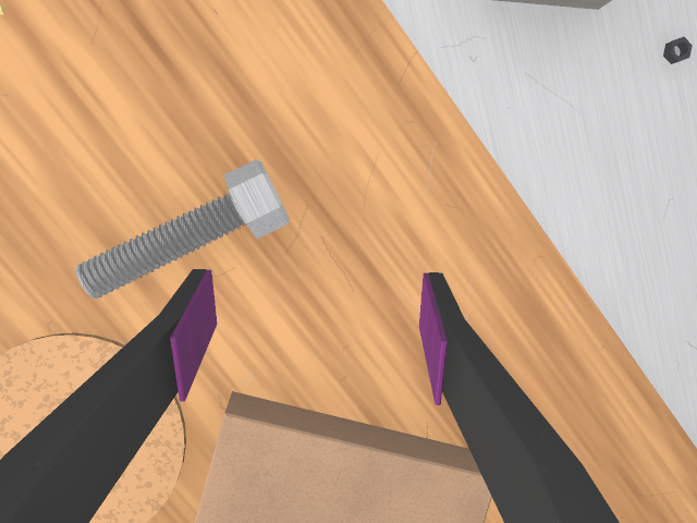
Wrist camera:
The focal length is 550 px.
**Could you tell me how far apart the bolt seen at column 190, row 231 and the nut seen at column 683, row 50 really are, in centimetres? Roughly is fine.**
23 centimetres

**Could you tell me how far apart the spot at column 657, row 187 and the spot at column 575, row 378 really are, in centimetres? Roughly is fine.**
10 centimetres

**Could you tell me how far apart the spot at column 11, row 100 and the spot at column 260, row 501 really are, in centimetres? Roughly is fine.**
19 centimetres

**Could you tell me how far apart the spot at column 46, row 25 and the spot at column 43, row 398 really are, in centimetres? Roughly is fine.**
15 centimetres

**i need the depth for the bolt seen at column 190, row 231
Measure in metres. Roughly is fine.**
0.21 metres

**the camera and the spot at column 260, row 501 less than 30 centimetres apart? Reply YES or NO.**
YES

